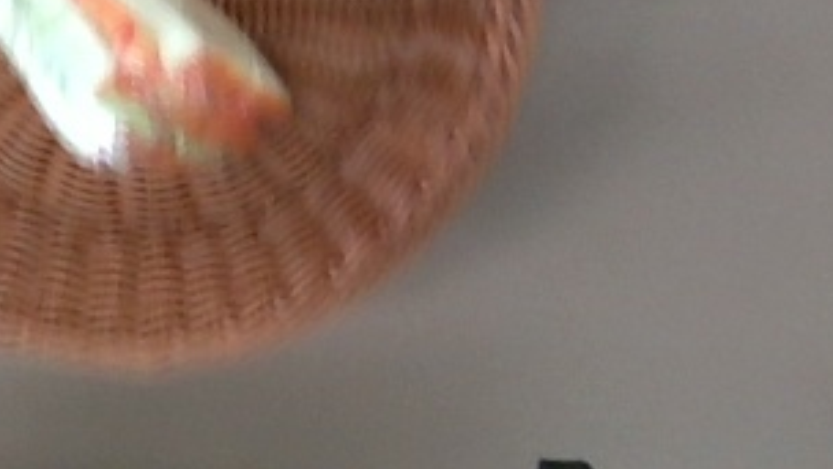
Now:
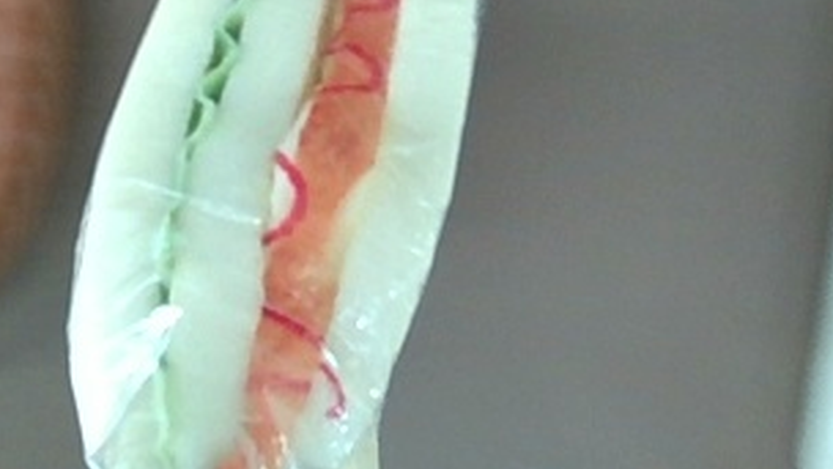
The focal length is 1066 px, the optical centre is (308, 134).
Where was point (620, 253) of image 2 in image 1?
out of view
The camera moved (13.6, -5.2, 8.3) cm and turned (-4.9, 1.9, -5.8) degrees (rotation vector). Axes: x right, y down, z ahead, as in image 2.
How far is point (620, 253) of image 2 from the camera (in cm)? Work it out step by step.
Match in image 1: out of view, so can't triangulate
Estimated depth: about 35.2 cm
